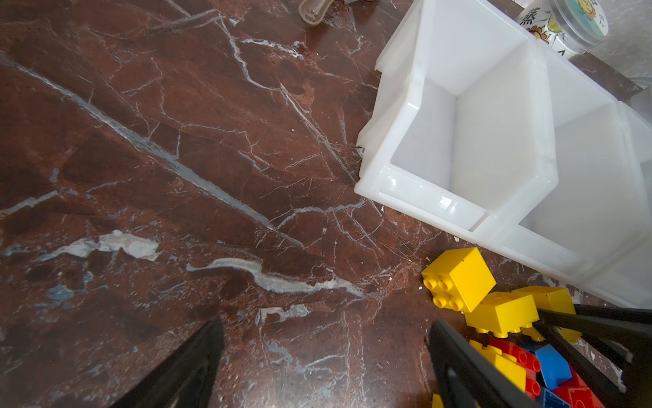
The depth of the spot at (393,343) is 18.1cm.
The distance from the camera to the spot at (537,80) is 19.5cm.
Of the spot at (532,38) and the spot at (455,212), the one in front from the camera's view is the spot at (455,212).
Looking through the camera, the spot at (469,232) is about 19.0cm away.
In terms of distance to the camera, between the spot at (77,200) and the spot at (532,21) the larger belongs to the spot at (532,21).
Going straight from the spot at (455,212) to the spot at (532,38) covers 17.4cm.
